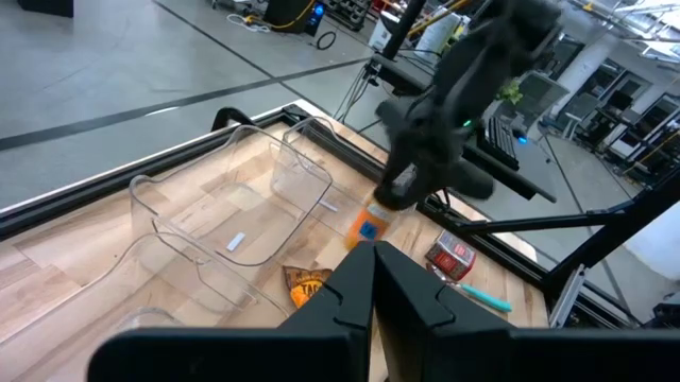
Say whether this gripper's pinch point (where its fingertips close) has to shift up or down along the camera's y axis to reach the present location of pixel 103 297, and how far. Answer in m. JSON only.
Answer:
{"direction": "down", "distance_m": 0.091}

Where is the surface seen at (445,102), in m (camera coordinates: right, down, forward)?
(0.109, -0.098, 0.366)

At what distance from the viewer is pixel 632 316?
0.808m

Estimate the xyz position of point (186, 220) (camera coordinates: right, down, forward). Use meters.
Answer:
(-0.222, 0.037, 0.487)

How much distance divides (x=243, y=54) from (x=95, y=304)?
11.255 feet

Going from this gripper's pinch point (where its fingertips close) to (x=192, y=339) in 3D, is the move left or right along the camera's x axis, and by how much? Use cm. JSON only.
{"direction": "left", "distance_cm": 2.5}

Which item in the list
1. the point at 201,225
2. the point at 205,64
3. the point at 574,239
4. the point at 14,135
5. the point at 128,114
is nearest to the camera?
the point at 201,225

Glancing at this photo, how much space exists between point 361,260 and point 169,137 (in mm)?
2146

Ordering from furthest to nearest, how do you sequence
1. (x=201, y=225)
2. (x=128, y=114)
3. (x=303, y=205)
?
1. (x=128, y=114)
2. (x=303, y=205)
3. (x=201, y=225)

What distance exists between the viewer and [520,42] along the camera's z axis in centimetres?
34.2

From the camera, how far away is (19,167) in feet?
4.645

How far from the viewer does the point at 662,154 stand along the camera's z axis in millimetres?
4679

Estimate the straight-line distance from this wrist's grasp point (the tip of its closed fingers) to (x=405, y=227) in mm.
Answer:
626

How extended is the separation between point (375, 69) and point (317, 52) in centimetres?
356.5

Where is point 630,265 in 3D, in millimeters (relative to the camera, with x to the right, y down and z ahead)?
(2893, 722, 3424)

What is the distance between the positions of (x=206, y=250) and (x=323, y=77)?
373.3cm

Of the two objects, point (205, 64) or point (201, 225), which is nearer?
point (201, 225)

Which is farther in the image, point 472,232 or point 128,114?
point 128,114

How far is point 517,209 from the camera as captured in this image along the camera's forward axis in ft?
10.538

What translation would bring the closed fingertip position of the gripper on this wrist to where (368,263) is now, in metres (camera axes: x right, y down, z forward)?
(-0.004, -0.002, -0.023)

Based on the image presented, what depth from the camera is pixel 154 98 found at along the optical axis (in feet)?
7.189

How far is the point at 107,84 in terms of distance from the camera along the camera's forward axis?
6.850 ft

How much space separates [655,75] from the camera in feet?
14.670

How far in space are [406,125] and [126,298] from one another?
1.194 feet

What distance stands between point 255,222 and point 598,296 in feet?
2.721

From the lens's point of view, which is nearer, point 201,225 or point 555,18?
point 555,18

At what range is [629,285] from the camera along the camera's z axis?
3052 millimetres
